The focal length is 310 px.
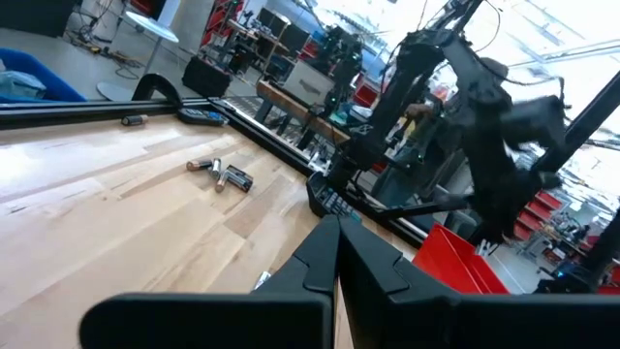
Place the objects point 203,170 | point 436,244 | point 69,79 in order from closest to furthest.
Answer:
1. point 203,170
2. point 436,244
3. point 69,79

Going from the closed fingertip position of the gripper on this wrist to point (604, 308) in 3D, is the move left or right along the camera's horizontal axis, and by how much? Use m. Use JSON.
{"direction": "right", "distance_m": 0.023}

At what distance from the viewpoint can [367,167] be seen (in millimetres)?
738

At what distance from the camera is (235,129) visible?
77.2 centimetres

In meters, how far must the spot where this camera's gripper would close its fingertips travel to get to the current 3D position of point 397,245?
0.65

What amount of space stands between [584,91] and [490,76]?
4.21 metres

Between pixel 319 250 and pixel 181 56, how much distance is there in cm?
432.0

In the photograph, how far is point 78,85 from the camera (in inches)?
91.58

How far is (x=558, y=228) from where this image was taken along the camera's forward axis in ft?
13.26

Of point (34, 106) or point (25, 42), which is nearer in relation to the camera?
point (34, 106)

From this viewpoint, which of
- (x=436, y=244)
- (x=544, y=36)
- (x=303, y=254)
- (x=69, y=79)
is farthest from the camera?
(x=544, y=36)

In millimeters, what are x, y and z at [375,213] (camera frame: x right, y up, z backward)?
(154, -89, -766)

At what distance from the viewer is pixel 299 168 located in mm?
770

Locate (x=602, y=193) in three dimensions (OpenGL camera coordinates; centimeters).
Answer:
(355.8, -20.0, -380.9)

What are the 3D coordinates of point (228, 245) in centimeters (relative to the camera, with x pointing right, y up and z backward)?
(-10.3, -8.4, -38.6)

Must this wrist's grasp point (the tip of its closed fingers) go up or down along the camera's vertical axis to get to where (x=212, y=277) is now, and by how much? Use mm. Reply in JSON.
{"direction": "down", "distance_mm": 86}

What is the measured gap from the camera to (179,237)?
350 millimetres

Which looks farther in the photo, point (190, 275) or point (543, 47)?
point (543, 47)

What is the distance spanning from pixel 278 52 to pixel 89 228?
4.41 meters

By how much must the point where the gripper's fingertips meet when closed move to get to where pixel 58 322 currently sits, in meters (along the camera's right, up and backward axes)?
(-0.186, -0.081, -0.105)

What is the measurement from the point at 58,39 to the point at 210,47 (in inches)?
69.14

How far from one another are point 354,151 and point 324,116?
43.82 inches

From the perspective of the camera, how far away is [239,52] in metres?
4.34

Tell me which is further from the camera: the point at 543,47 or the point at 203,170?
the point at 543,47

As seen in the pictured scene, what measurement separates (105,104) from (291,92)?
4.798ft

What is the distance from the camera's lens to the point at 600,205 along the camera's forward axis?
12.541ft

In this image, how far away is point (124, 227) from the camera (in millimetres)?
319
